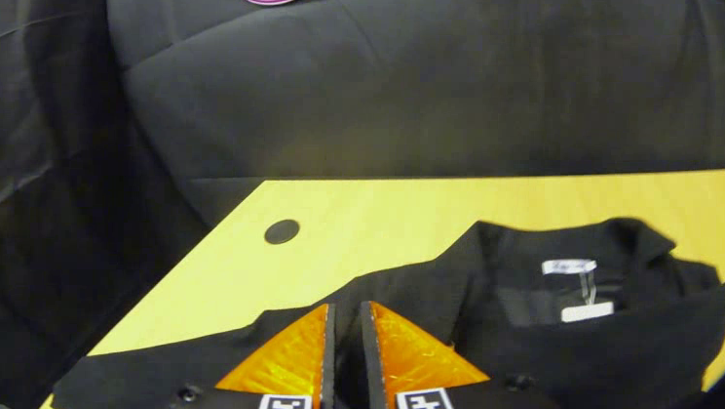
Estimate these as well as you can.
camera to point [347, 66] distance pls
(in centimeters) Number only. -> 44
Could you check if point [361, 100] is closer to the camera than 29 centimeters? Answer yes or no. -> No.
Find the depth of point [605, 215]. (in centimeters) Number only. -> 30
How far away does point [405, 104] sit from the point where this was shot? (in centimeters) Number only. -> 45
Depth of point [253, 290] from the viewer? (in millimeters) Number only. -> 305
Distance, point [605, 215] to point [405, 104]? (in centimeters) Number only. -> 32
